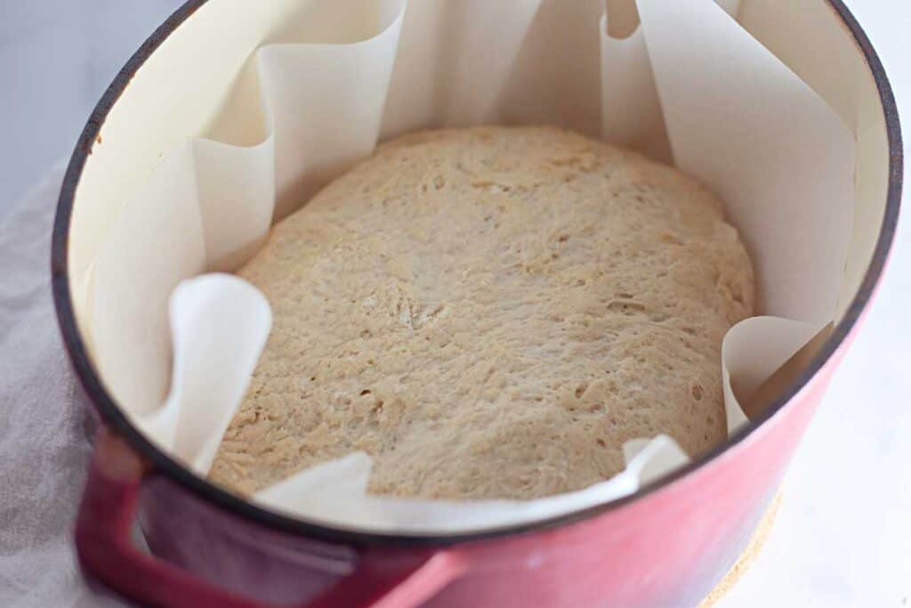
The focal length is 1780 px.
depth of the risen dough ball
[centimetres]
About 65.8 centimeters.
Could you tell me whether the risen dough ball would fit into a gap 34 centimeters wide? Yes or no?
Yes.
